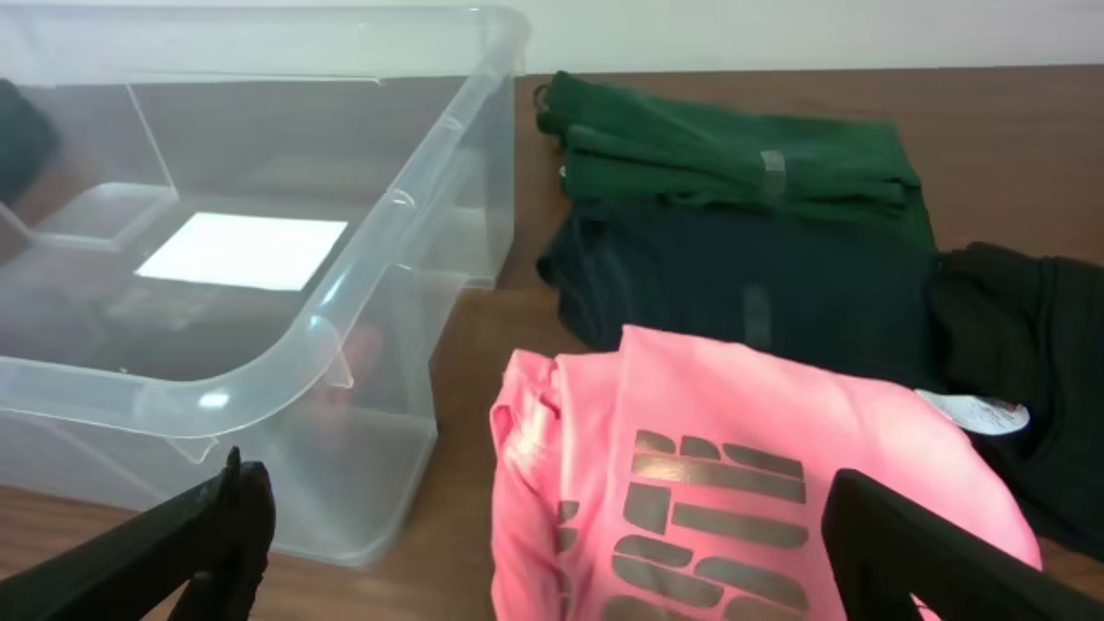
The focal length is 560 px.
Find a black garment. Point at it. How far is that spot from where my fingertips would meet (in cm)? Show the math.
Where the fingertips would meet: pixel (545, 513), depth: about 9.5 cm
Black garment: pixel (799, 287), depth: about 28.5 cm
Forward = object depth - fingertip depth = 28.5 - 9.5 = 19.0 cm
Right of the fingertips: about 12.9 cm
Down from the fingertips: about -4.6 cm
Straight-line distance = sqrt(forward^2 + right^2 + down^2) = sqrt(19.0^2 + 12.9^2 + (-4.6)^2) = 23.4 cm
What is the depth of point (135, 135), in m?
0.402
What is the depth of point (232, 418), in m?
0.138
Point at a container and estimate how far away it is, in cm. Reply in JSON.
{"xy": [259, 207], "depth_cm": 40.1}
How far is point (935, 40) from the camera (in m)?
0.535
